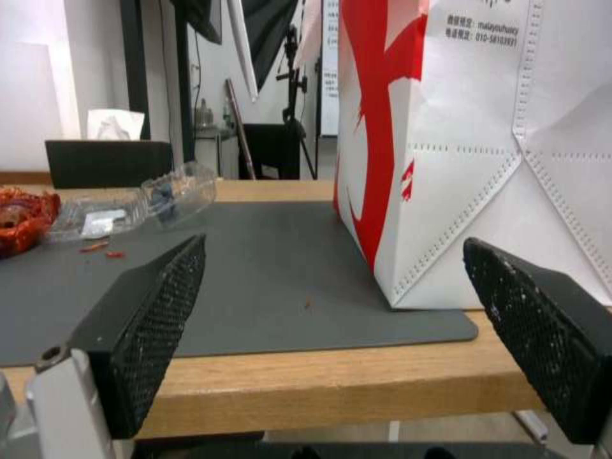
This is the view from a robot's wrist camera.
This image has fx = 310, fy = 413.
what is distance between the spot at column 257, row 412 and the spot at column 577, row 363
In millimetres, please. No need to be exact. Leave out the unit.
147

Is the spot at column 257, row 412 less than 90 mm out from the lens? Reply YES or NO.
NO

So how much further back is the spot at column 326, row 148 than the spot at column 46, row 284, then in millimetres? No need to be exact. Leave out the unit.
2443

